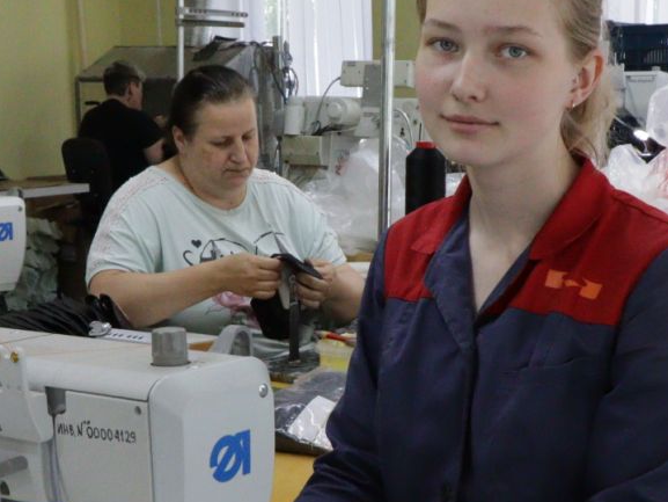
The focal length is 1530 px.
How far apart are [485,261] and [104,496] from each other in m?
0.47

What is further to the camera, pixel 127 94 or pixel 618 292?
pixel 127 94

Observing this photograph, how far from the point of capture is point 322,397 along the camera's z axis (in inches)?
93.2

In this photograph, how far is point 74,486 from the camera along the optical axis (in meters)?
1.28

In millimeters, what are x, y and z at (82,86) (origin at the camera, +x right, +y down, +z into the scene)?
(-1418, -921, 8843)

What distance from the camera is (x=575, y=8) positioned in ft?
4.72

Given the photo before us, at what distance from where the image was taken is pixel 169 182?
10.5 feet

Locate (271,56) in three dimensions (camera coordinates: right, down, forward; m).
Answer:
(-0.23, -0.72, 5.78)

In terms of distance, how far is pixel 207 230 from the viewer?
3162 millimetres

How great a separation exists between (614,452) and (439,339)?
224 millimetres

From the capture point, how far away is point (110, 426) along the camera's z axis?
1222 mm

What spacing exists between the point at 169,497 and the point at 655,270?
1.63ft

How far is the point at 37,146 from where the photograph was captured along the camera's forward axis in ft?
29.2

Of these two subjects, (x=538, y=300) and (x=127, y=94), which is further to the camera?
(x=127, y=94)

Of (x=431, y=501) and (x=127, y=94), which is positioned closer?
(x=431, y=501)

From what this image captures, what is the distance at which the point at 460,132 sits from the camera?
1409 millimetres

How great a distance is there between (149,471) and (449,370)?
0.38 metres

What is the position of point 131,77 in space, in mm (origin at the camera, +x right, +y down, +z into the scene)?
(-966, -824, 7472)

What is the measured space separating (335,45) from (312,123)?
12.2 feet

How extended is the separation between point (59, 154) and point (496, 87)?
7857 mm

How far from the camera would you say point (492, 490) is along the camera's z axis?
1427 millimetres
